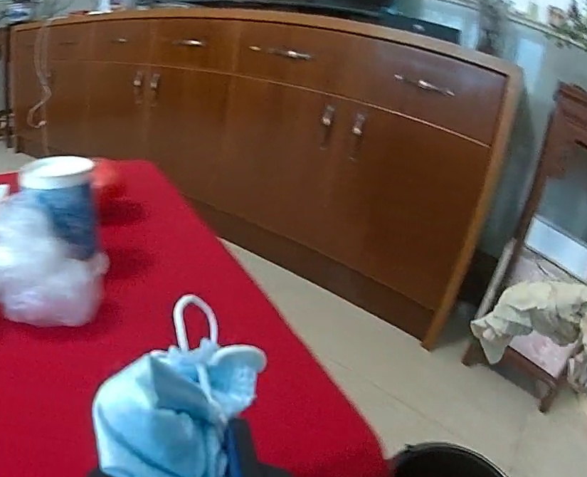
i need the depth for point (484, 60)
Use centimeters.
89.3 cm
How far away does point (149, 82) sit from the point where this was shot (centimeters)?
143.7 cm
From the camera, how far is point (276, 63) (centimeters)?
117.7 cm
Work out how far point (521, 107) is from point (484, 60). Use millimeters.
437 mm
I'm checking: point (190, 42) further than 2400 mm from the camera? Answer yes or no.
No
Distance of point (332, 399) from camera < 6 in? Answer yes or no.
No
